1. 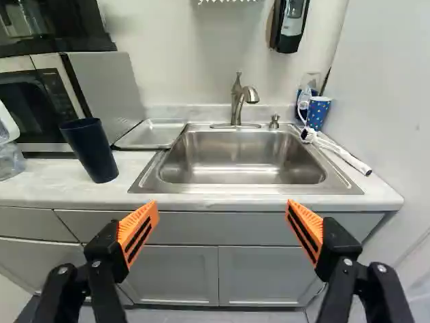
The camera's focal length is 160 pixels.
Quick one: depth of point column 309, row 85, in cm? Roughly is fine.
around 78 centimeters
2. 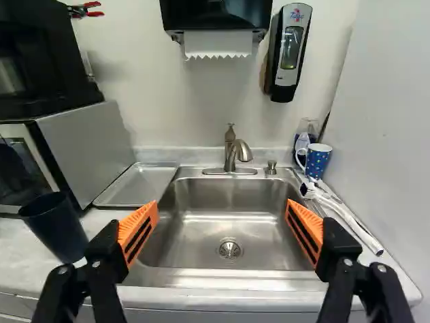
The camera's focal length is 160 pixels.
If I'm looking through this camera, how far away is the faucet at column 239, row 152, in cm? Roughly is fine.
around 53 centimeters
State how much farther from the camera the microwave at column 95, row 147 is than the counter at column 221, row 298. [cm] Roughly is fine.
around 25 centimeters
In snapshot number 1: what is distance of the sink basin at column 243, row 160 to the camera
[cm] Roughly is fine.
around 85 centimeters
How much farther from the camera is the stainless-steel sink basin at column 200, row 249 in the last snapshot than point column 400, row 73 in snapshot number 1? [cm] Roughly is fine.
25 centimeters
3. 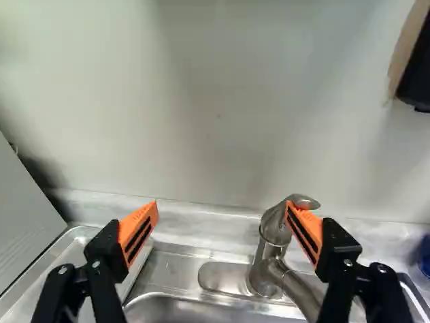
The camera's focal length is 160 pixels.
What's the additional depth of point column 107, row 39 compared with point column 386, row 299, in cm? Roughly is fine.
around 17 centimeters
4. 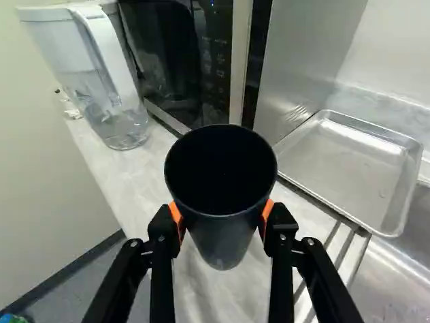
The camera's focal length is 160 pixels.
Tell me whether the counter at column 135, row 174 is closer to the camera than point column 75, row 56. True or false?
false
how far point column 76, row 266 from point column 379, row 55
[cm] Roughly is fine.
around 159 centimeters
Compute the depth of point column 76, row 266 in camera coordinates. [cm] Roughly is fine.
around 93 centimeters
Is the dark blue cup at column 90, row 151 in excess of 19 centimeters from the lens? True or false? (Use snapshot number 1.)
true
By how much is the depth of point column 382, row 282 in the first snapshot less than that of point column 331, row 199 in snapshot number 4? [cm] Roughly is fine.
19 centimeters
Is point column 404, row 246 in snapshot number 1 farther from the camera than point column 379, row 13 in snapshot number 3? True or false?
true
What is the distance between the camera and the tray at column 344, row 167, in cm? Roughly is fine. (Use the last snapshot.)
around 32 centimeters
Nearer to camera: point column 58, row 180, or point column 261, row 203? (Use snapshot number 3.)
point column 261, row 203
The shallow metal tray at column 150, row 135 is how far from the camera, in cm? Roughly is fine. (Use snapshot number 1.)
around 76 centimeters
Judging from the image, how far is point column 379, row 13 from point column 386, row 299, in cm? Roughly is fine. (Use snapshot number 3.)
around 28 centimeters
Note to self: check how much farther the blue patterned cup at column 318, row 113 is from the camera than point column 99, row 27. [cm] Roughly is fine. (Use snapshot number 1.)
around 13 centimeters
